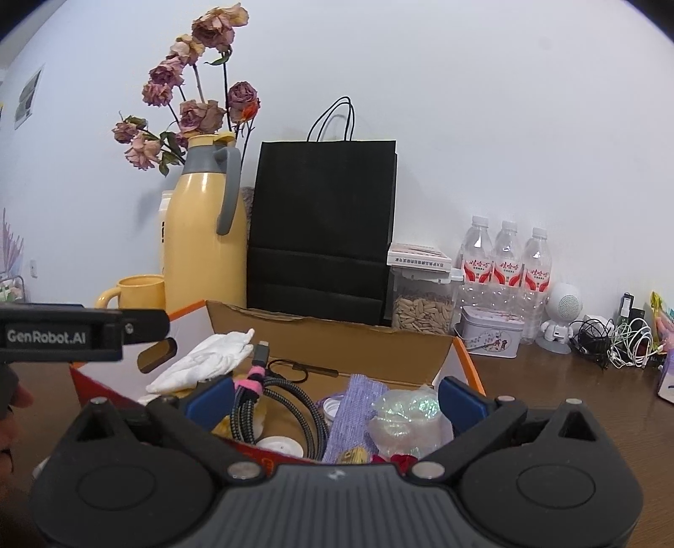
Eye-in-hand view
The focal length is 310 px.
how much farther the seed jar at <421, 312> is than the orange-sided cardboard box at <337, 333> ... 12 centimeters
viewer distance to the crumpled white cloth at <207, 358> ... 23 centimeters
camera proximity pixel <546, 122> vs the iridescent wrap at <405, 417> ... the iridescent wrap at <405, 417>
range to the tin at <491, 337> ... 46 centimeters
